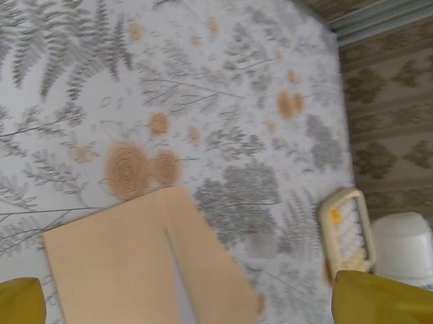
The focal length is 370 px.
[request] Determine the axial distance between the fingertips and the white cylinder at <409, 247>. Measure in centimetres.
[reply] 5.3 centimetres in the pointing direction.
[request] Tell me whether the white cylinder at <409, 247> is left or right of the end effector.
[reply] Right!
